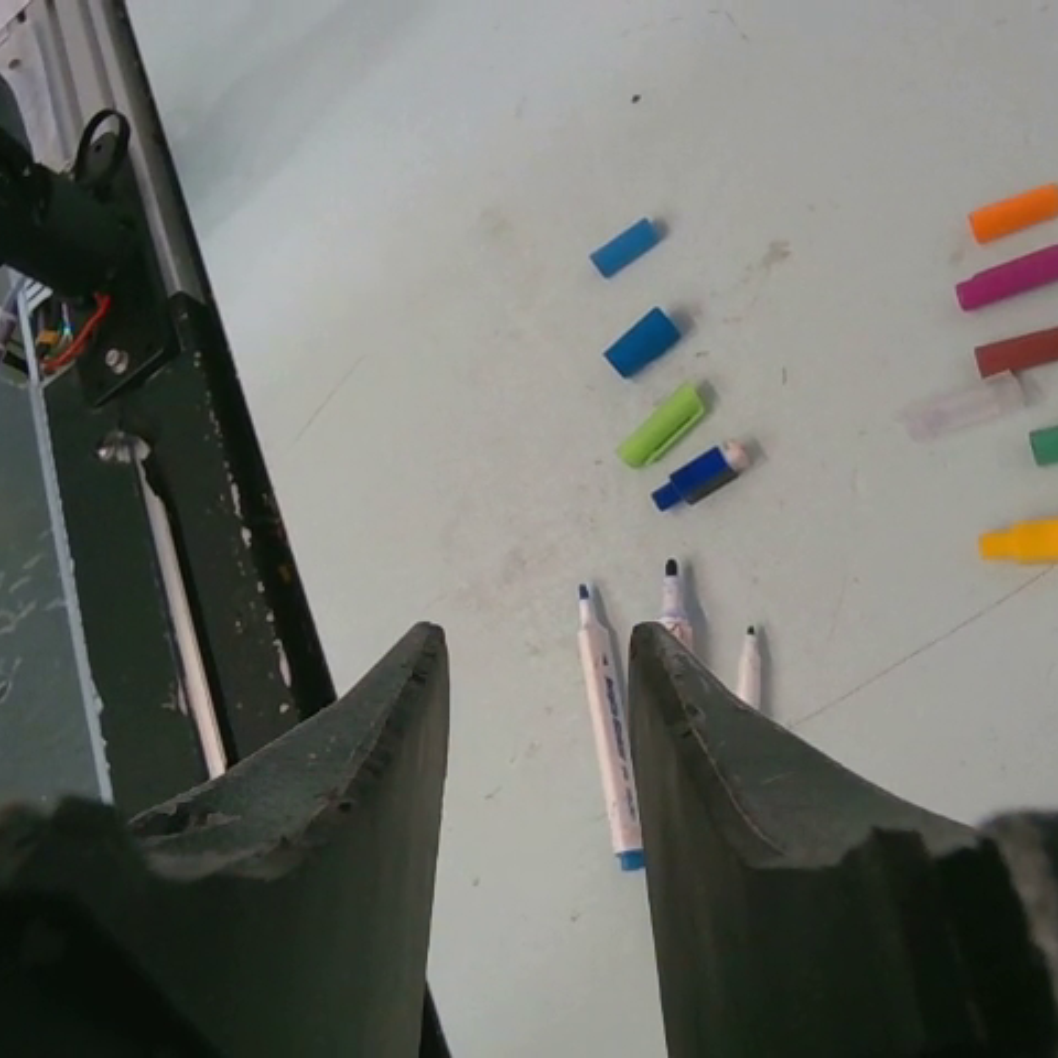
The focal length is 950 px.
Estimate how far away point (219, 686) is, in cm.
46.8
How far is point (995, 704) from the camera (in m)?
0.32
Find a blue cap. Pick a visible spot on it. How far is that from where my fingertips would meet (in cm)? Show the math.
Where the fingertips would meet: at (536, 644), depth ≈ 14.9 cm
Blue cap: at (653, 331), depth ≈ 40.0 cm
Ahead = object depth - fingertip depth = 40.0 - 14.9 = 25.1 cm
Right of the fingertips ≈ 4.8 cm
Down from the fingertips ≈ -10.1 cm
Total distance = sqrt(ahead^2 + right^2 + down^2) = sqrt(25.1^2 + 4.8^2 + (-10.1)^2) = 27.5 cm
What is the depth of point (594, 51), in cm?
47.0
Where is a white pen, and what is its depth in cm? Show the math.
Pixel: (594, 638)
Opposite edges: (586, 584), (632, 869)
Span in the image = sqrt((632 - 586)^2 + (869 - 584)^2) = 289 px
Actual span ≈ 11.1 cm
Depth = focal length * actual span / span in the image = 950 * 11.1 / 289 = 36.5 cm
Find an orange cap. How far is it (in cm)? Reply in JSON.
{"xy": [1010, 214], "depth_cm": 35.0}
